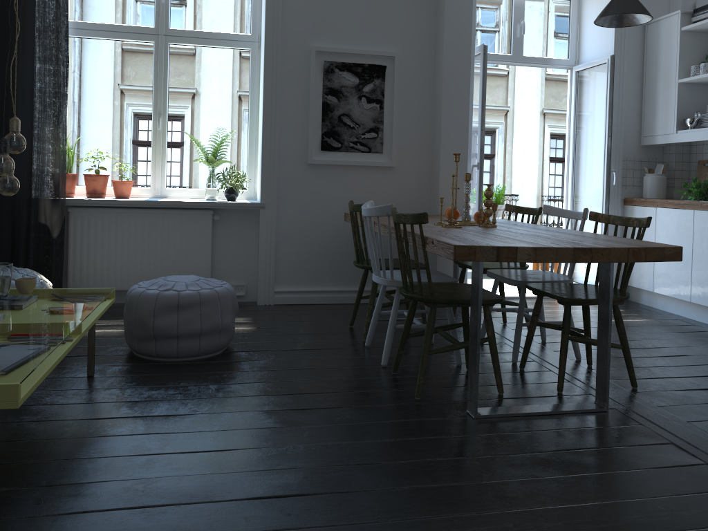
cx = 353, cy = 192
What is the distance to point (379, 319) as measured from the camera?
13.7 feet

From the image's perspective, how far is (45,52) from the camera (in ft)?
13.5

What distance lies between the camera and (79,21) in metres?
4.73

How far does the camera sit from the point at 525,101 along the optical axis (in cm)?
1391

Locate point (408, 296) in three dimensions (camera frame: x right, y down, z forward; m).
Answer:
(0.25, 0.47, 2.77)

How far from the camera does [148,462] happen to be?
2.01m

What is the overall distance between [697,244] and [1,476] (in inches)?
173

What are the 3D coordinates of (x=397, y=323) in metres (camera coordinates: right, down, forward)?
(0.30, 0.88, 4.12)

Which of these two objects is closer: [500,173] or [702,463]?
[702,463]

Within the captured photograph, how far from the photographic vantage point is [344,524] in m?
1.68

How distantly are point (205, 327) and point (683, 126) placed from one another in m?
3.96

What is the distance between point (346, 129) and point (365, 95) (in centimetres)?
31

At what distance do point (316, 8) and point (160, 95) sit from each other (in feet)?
4.65

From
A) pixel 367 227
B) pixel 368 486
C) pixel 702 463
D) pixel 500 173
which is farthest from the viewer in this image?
pixel 500 173

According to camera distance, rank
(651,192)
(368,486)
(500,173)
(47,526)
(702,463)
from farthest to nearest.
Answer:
(500,173)
(651,192)
(702,463)
(368,486)
(47,526)

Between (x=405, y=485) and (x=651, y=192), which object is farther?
(x=651, y=192)

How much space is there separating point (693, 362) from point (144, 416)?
2.88 meters

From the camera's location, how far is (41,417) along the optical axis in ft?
7.72

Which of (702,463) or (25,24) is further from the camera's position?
(25,24)

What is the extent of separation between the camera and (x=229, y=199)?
184 inches

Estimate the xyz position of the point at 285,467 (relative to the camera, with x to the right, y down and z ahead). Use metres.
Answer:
(-0.23, 0.90, 2.00)

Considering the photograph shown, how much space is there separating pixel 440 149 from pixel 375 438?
275 centimetres

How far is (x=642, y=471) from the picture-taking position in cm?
206
